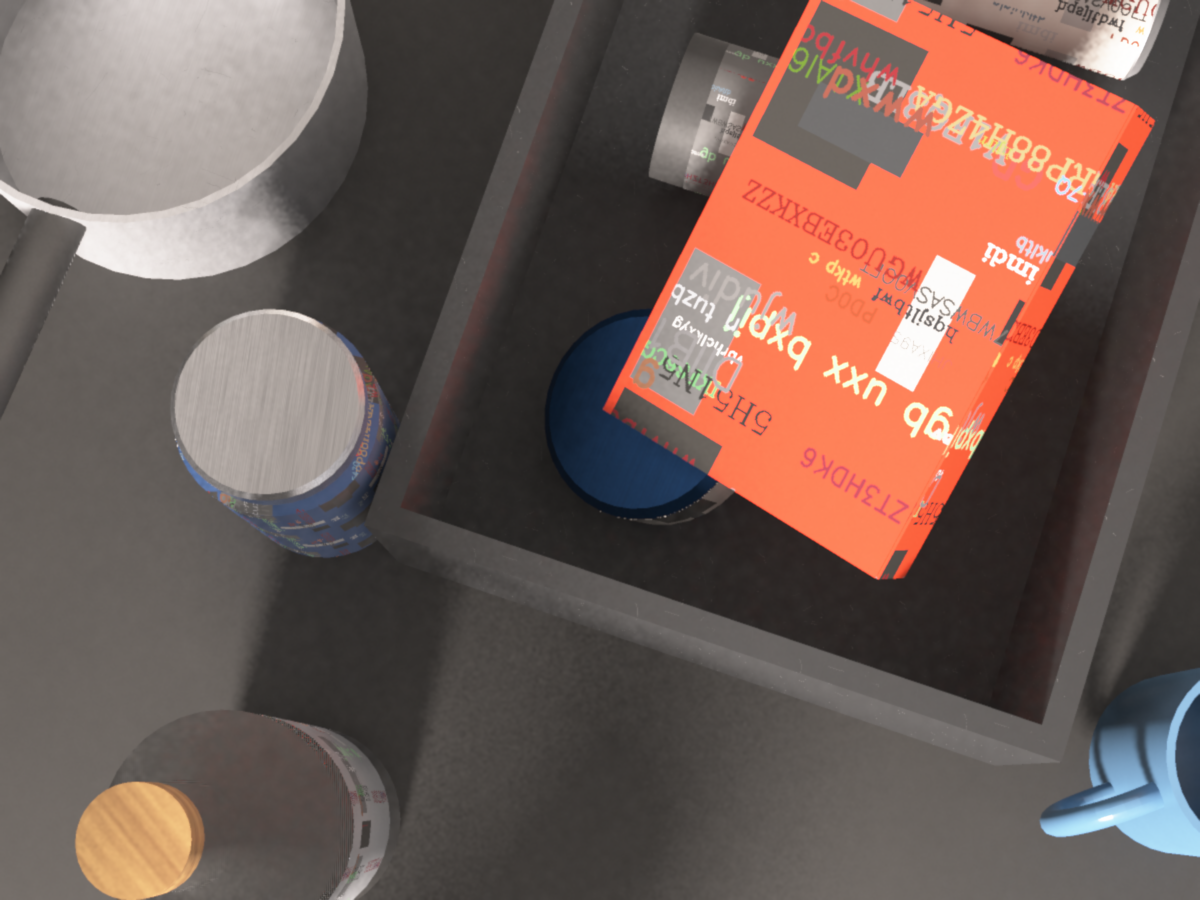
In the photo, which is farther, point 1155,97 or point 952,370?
point 1155,97

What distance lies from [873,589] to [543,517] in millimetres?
140

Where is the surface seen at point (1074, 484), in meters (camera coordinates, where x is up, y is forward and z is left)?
(-0.014, 0.785, -0.189)

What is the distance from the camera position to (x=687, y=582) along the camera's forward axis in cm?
82.0

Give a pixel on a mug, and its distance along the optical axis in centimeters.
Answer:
(1142, 768), 73.0 centimeters

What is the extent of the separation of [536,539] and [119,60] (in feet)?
0.91

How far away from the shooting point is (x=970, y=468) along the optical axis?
0.83 m

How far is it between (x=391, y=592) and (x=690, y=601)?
0.12m

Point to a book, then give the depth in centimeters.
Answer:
(875, 271), 71.0 centimeters

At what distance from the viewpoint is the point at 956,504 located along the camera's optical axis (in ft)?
2.71

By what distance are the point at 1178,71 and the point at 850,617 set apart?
27.9 centimetres

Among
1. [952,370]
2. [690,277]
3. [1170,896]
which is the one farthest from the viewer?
[1170,896]

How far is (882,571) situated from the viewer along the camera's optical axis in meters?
0.71

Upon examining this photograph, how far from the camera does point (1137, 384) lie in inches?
28.61

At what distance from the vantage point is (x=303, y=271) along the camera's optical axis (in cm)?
84.6

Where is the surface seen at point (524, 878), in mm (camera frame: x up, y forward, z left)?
(-174, 803, 31)

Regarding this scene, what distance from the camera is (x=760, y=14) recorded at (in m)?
0.86

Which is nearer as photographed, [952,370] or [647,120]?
[952,370]

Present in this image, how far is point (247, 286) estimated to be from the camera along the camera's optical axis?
84.5cm
